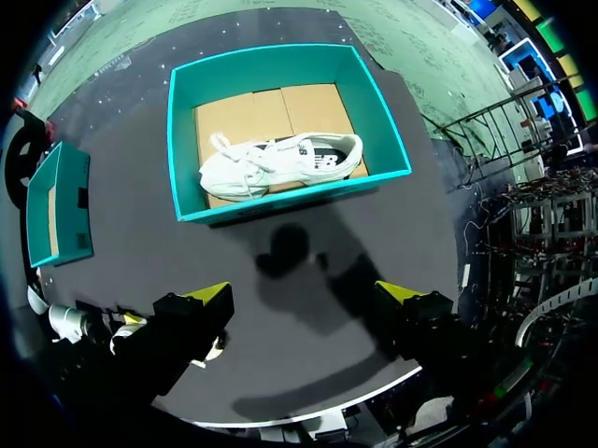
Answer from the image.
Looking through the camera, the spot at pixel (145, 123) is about 13.7 in away.
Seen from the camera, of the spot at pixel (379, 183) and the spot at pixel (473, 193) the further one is the spot at pixel (473, 193).
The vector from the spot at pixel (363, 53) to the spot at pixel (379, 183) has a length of 76.1 in.
